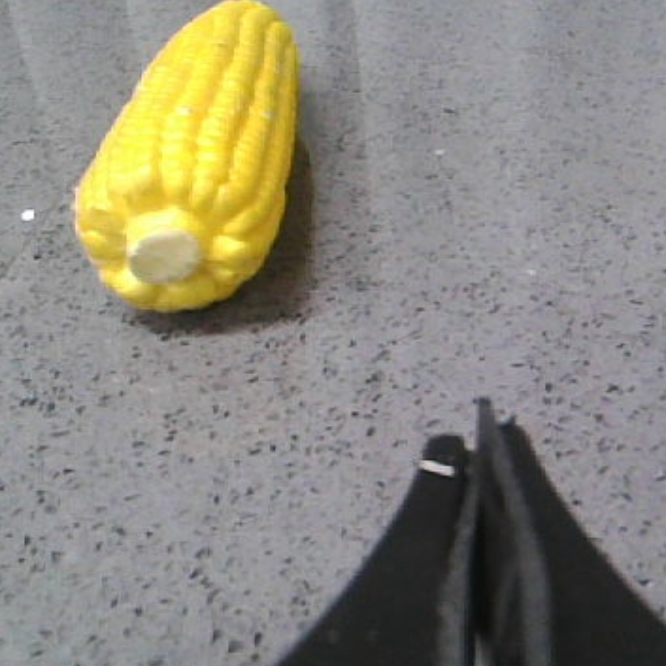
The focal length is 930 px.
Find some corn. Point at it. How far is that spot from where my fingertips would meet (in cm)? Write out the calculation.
Where the fingertips would meet: pixel (487, 502), depth ≈ 11.7 cm
Corn: pixel (182, 185), depth ≈ 22.0 cm
Forward = object depth − fingertip depth = 22.0 − 11.7 = 10.3 cm
Right of the fingertips ≈ -6.9 cm
Down from the fingertips ≈ -4.7 cm
Total distance = √(forward² + right² + down²) = √(10.3² + (-6.9)² + (-4.7)²) = 13.3 cm
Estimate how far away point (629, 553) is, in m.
0.178
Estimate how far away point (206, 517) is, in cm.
18.8
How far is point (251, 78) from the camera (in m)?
0.270
